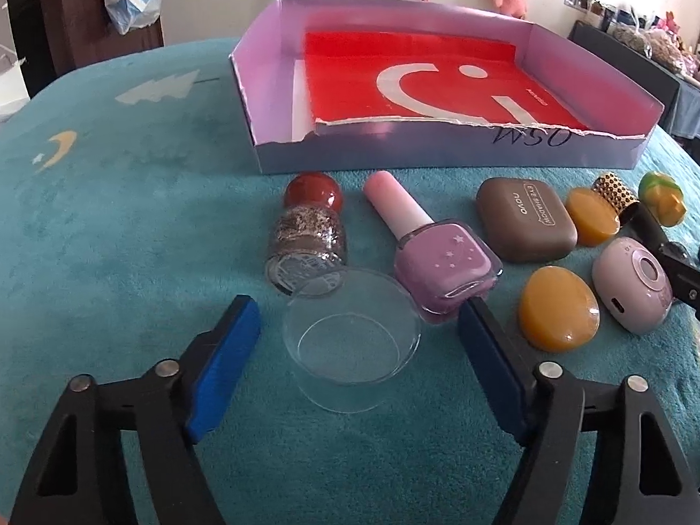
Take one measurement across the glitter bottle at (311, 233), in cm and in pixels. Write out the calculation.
Actual span ≈ 2.7 cm
Edge pixels: (272, 233), (344, 233)
Span in pixels = 344 - 272 = 72 px
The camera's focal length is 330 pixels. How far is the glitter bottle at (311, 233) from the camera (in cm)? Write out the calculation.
Distance = focal length · actual span / span in pixels = 330 · 2.7 / 72 = 12.4 cm
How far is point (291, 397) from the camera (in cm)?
9.6
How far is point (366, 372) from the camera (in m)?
0.077
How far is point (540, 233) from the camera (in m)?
0.133
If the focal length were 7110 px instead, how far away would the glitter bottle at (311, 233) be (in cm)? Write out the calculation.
Distance = focal length · actual span / span in pixels = 7110 · 2.7 / 72 = 266.6 cm
